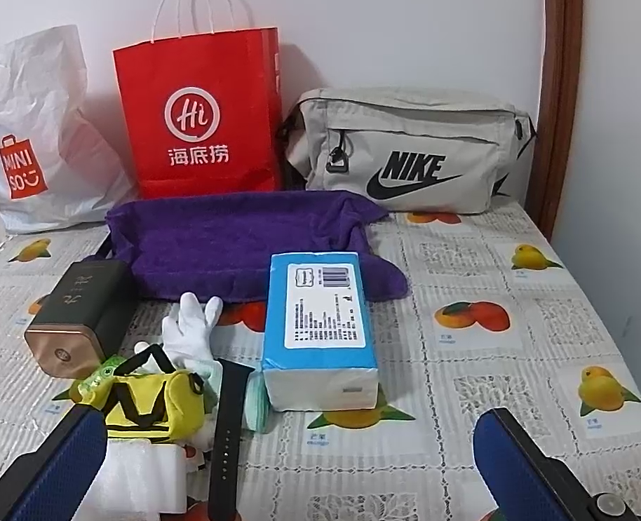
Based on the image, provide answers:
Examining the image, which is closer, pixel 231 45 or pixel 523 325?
pixel 523 325

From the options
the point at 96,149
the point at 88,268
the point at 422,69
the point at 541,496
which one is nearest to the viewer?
the point at 541,496

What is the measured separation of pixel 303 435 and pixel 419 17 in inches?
25.95

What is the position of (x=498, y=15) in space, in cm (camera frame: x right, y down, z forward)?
(31.9, -43.2, 62.7)

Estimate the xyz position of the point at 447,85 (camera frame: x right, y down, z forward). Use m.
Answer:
(0.227, -0.309, 0.699)

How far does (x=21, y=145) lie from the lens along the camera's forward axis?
1.691 feet

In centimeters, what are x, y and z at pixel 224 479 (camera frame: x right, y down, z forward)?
(-6.8, 15.8, 27.9)

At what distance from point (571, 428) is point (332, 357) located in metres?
0.226

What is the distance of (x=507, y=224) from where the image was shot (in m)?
0.633

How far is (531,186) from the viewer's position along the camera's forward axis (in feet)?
2.574

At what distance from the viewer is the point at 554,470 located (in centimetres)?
7.5

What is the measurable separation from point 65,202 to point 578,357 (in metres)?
0.729

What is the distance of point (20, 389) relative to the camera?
13.70 inches

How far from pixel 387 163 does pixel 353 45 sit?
0.230 m

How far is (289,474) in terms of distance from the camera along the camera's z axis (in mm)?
294

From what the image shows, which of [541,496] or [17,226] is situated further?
[17,226]

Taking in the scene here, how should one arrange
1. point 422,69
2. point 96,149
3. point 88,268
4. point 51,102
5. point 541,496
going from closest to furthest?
point 541,496
point 88,268
point 51,102
point 96,149
point 422,69

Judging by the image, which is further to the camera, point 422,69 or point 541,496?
point 422,69

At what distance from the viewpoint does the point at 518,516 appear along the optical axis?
7.7 cm

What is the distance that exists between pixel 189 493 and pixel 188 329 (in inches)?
6.44

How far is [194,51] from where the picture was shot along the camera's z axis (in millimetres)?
545

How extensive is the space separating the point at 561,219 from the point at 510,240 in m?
0.249

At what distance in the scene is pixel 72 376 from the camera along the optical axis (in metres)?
0.367
